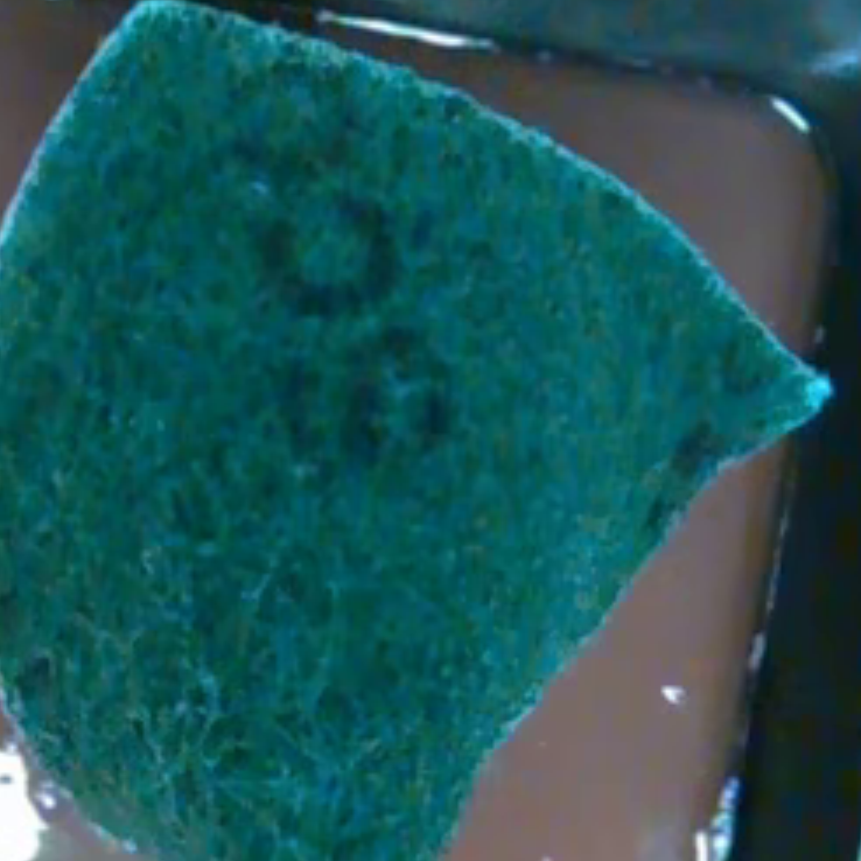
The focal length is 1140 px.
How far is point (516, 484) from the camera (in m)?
0.080
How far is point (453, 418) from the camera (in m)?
0.080
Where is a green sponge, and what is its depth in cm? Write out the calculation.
Pixel: (372, 376)
Opposite edges: (93, 817), (519, 130)
Span in the image = sqrt((519 - 93)**2 + (817 - 130)**2) = 808 px
True span ~ 5.9 cm
Distance = focal length * true span / span in the image = 1140 * 5.9 / 808 = 8.3 cm
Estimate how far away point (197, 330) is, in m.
0.080
